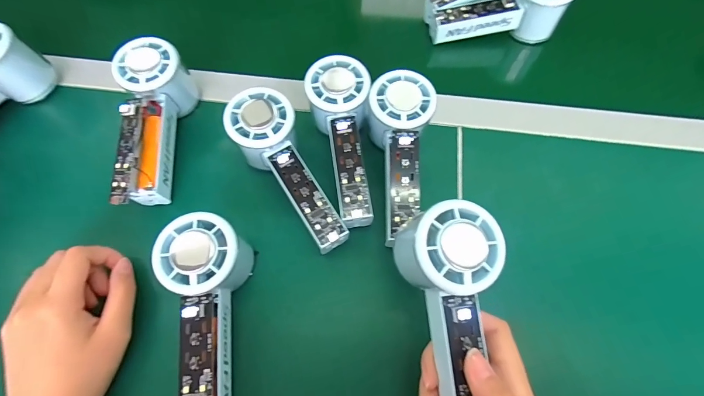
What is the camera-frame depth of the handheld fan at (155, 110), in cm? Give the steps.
Edge pixels: (154, 36), (153, 205)
True span across the view ≈ 15.6 cm
Apparent span = √((154 - 153)² + (205 - 36)²) = 169 px
Focal length ≈ 340 px
Depth = focal length · true span / apparent span = 340 · 15.6 / 169 = 31.4 cm
